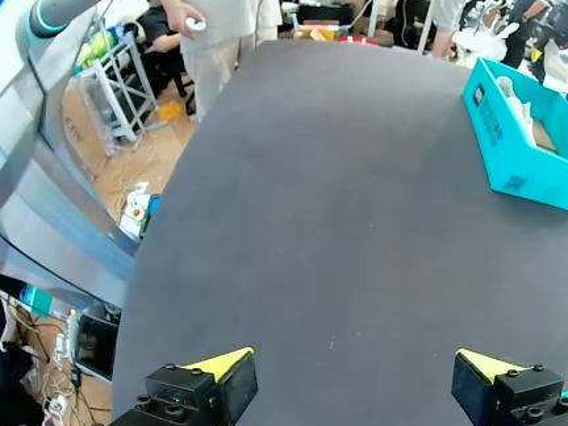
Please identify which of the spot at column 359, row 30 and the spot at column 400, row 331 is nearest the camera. the spot at column 400, row 331
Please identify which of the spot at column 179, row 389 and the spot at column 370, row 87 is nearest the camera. the spot at column 179, row 389
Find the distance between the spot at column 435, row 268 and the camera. about 369 millimeters
